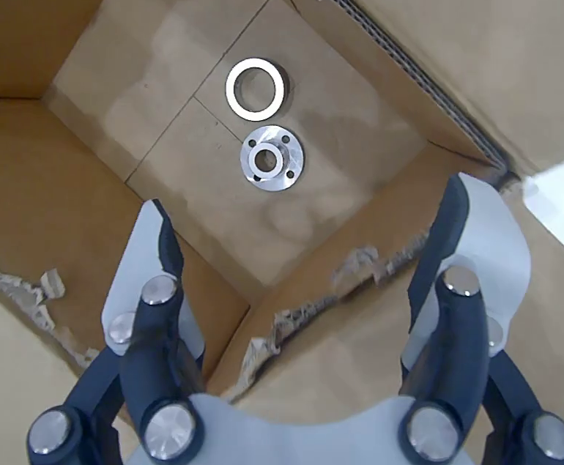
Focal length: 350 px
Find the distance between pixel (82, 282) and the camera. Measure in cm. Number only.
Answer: 27
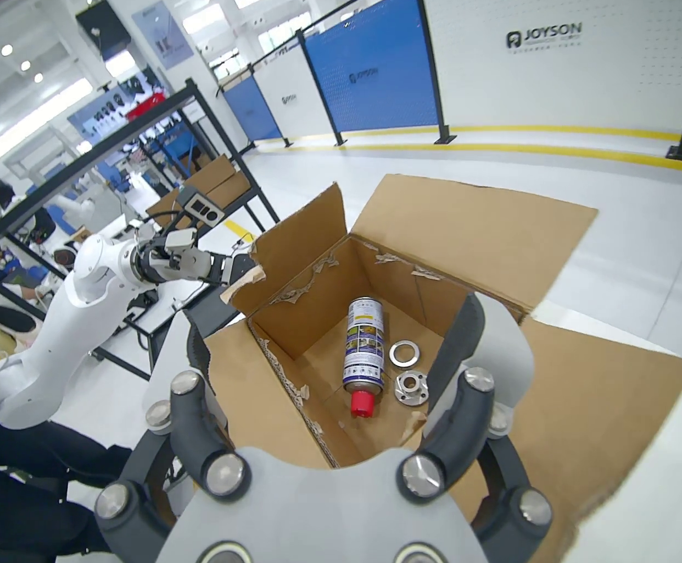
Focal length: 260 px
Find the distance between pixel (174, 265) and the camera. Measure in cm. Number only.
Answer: 34
